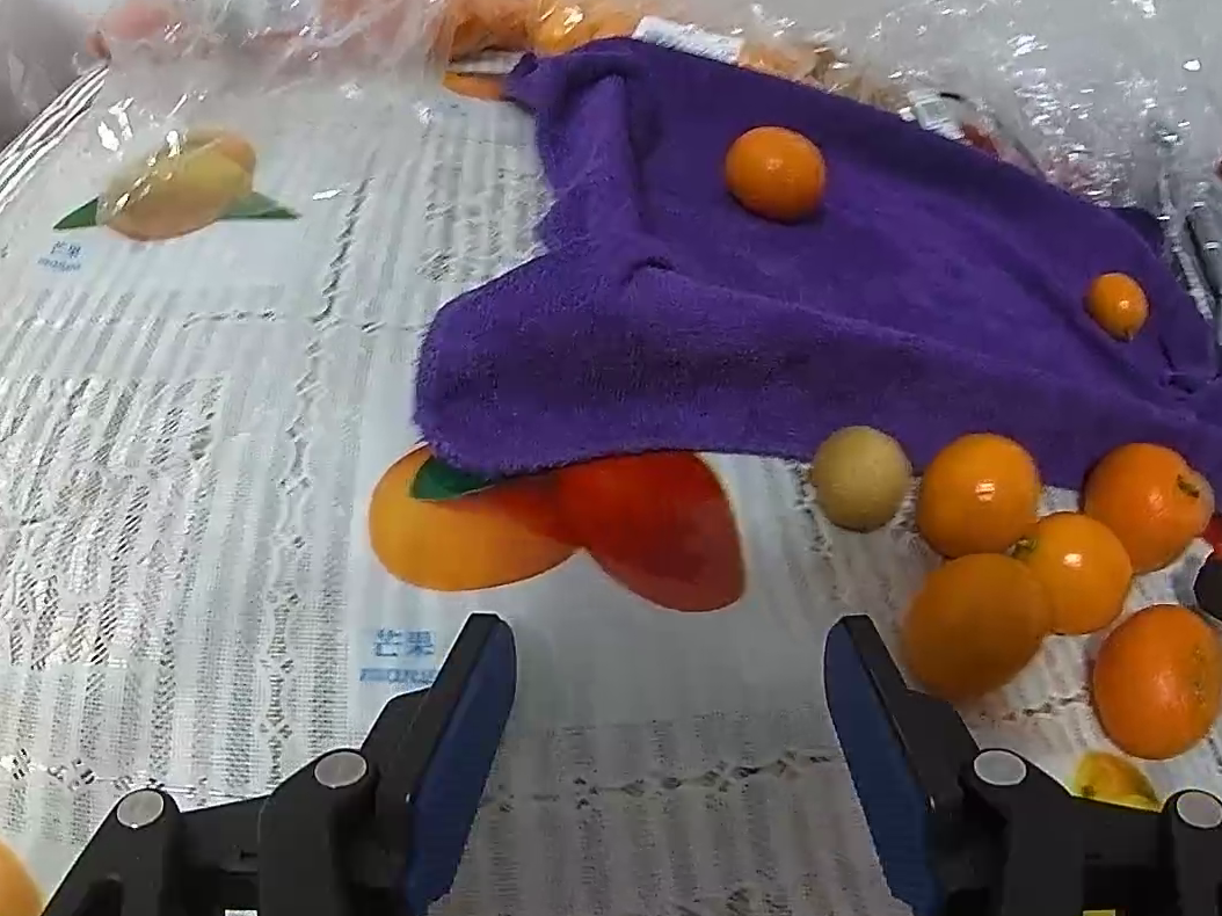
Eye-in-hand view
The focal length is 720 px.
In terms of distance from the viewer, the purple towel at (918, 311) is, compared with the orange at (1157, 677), farther.
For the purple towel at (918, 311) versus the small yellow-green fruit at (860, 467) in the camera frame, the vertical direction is up.
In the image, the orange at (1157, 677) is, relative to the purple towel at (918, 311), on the right.
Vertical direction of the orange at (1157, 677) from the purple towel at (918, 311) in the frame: down
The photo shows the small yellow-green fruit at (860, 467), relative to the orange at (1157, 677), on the left.
